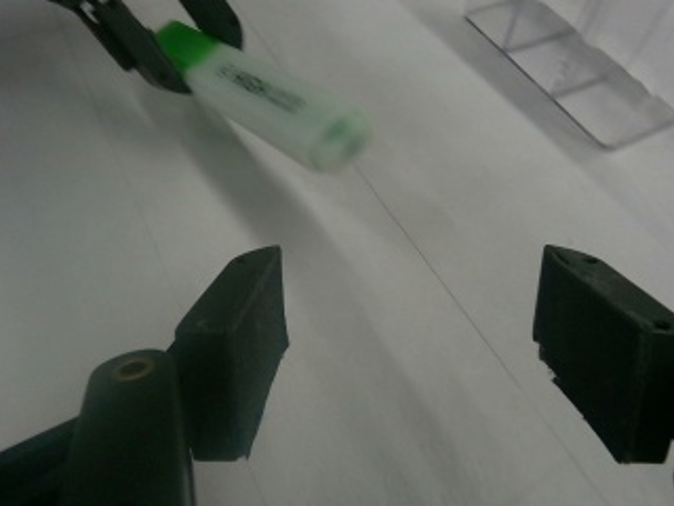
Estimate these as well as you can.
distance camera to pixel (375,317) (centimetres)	17
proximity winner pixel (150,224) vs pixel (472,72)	pixel (150,224)
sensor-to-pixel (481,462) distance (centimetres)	15
